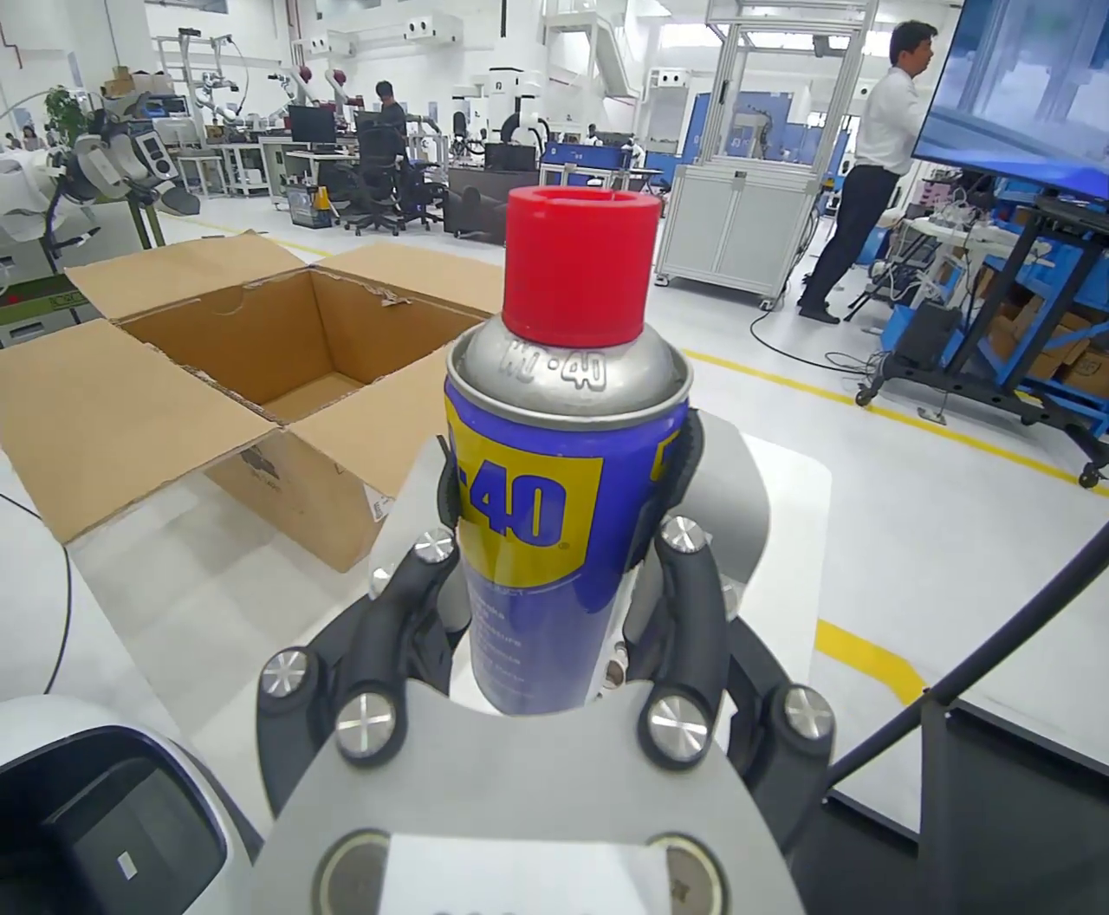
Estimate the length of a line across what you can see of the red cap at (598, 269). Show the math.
Real size ≈ 3.0 cm
Edges: (506, 262), (649, 273)
Size in pixels = √((649 - 506)² + (273 - 262)²) = 143 px
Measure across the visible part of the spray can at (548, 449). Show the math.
Real size ≈ 5.3 cm
Edges: (455, 455), (673, 442)
Size in pixels = √((673 - 455)² + (455 - 442)²) = 218 px
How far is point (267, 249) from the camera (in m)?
0.533
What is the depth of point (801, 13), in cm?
238.3
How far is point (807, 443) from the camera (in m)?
1.700
